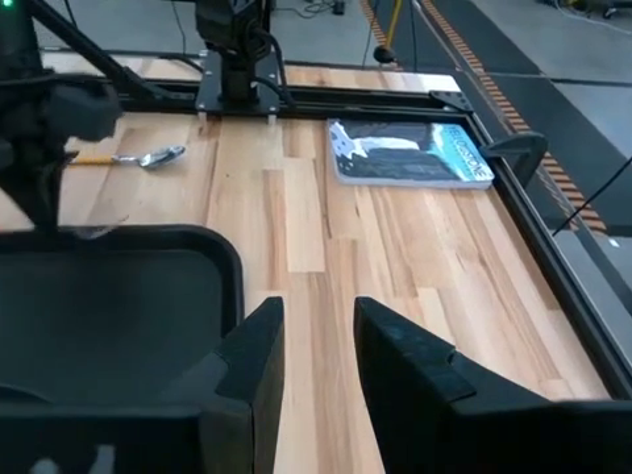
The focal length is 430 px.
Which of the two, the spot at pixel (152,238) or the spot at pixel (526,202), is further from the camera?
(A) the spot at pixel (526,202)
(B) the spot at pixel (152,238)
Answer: A
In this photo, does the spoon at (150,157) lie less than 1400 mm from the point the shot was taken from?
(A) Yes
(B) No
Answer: A
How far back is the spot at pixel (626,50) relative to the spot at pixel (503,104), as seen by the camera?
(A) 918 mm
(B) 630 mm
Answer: A
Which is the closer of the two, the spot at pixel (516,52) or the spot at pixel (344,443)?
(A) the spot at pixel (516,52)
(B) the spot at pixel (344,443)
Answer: B
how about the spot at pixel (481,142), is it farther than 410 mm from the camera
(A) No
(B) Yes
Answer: B
